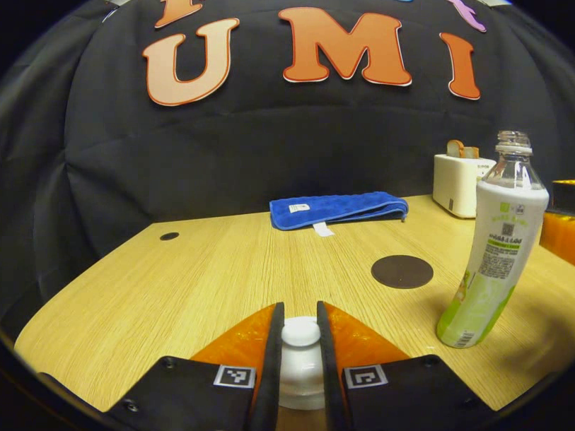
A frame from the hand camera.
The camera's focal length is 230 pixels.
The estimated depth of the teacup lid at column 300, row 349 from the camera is 10 cm.
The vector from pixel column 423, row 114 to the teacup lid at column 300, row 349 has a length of 68 cm.
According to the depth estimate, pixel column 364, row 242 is 44 cm from the camera.
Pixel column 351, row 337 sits 10 cm from the camera.
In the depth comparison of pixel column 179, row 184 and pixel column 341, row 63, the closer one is pixel column 341, row 63.
